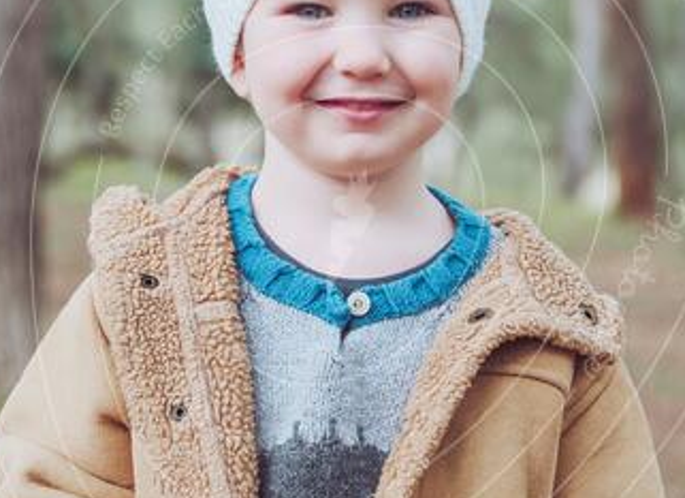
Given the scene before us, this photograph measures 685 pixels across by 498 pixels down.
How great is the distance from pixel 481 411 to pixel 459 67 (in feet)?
0.84

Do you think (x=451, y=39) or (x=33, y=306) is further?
(x=33, y=306)

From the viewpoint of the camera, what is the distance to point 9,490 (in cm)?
109

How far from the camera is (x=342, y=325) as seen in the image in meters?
1.11

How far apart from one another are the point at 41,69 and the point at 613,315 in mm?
2027

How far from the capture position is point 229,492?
1.06 m

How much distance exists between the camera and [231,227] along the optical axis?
114 centimetres

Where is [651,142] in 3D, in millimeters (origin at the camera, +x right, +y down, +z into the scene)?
(999, -344, 4824)

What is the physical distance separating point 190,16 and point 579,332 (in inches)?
35.7

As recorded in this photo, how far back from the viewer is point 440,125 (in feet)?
3.74

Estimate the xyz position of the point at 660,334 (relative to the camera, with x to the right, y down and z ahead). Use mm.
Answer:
(836, 225, 3914)

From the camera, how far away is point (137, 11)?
21.5ft

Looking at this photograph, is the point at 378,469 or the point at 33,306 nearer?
the point at 378,469

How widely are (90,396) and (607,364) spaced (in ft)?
1.26

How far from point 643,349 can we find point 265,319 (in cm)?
272

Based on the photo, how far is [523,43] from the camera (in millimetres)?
9944

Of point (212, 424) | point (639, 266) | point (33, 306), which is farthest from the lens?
point (639, 266)

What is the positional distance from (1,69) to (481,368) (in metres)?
2.01

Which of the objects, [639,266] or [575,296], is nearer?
[575,296]

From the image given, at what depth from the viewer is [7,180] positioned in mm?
2851

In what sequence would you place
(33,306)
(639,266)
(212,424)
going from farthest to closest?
(639,266) → (33,306) → (212,424)

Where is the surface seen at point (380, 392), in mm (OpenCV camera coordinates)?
(29, 107, 1109)

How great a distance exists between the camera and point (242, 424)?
1.07 m
